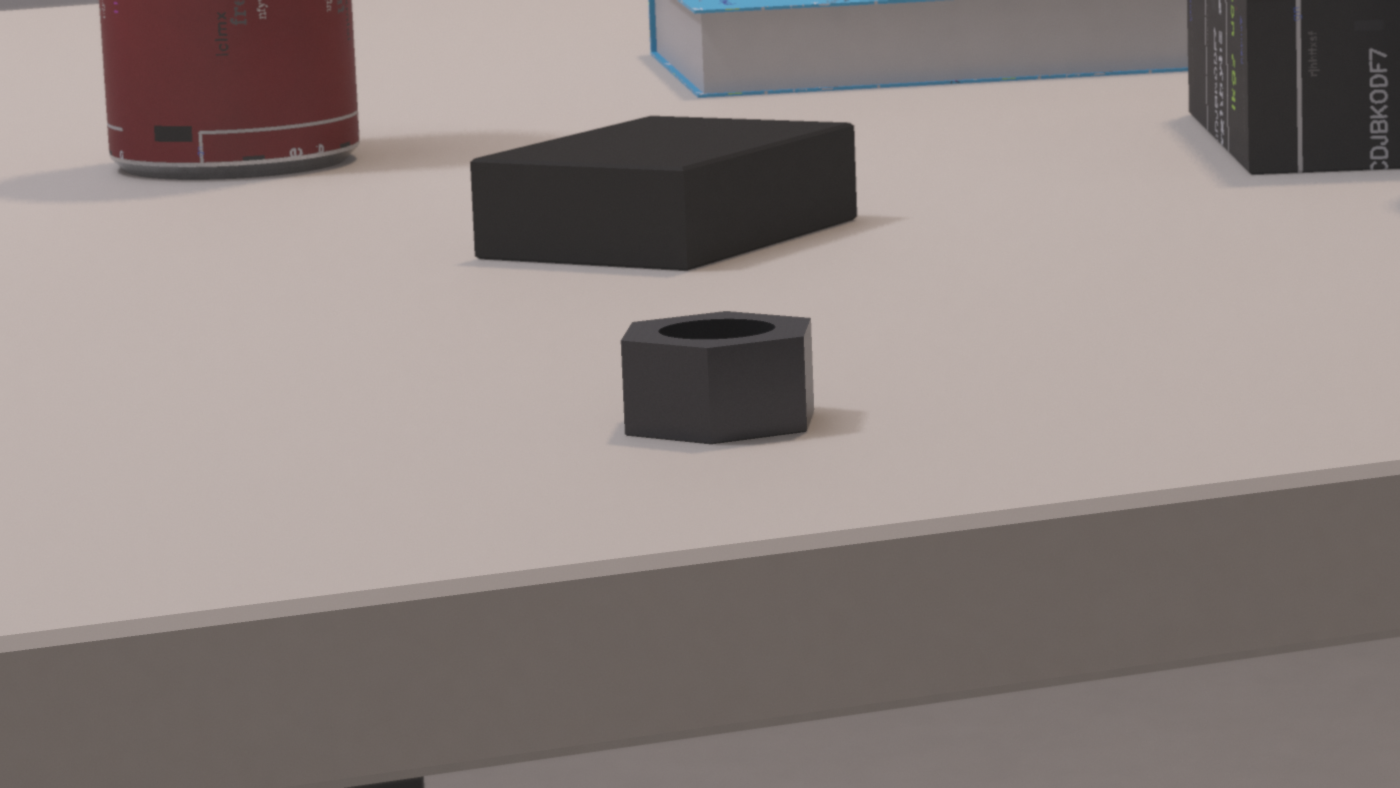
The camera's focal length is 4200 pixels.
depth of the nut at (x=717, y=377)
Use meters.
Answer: 0.723 m
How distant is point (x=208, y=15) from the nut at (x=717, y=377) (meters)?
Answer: 0.384 m
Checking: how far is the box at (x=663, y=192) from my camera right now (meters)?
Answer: 0.908 m
